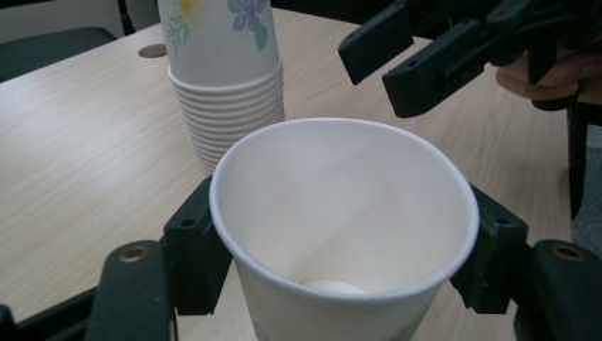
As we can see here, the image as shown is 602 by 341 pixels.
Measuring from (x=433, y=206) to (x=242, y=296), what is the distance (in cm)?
14.8

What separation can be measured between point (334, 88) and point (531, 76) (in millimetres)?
230

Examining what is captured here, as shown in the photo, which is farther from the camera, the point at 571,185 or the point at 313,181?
the point at 571,185

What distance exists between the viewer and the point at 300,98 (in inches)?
13.99

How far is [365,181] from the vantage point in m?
0.099

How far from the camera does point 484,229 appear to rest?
2.68 inches

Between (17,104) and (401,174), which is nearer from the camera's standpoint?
(401,174)

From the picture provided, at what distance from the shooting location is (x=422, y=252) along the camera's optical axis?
0.085 m

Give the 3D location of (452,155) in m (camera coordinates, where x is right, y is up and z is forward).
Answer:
(0.142, 0.014, 0.289)

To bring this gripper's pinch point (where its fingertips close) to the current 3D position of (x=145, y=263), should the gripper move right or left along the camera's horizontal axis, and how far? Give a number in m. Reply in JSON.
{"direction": "left", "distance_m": 0.041}

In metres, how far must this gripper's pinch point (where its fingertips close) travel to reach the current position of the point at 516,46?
0.095

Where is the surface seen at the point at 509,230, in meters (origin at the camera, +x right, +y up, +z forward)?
(0.044, -0.013, 0.065)

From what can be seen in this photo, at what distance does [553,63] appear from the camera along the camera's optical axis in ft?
0.526

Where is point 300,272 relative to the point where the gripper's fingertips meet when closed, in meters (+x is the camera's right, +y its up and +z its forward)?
(-0.010, -0.033, 0.010)

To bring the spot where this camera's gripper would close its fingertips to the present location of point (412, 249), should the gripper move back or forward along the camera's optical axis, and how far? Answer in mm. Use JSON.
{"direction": "back", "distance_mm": 24}

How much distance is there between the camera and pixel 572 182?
0.889 ft

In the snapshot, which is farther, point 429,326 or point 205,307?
point 429,326

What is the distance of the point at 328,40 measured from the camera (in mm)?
476

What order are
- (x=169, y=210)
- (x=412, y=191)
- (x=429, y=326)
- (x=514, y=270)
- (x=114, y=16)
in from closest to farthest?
(x=514, y=270)
(x=412, y=191)
(x=429, y=326)
(x=169, y=210)
(x=114, y=16)

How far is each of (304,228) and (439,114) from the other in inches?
11.14

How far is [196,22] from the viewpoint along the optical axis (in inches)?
6.04

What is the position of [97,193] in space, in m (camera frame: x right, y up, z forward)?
(-0.167, -0.019, 0.250)

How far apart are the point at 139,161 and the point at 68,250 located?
0.306 ft

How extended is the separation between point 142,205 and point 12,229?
3.57 inches

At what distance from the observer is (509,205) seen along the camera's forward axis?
0.807 feet

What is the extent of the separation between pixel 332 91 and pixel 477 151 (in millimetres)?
169

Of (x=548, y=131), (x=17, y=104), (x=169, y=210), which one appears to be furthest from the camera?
(x=17, y=104)
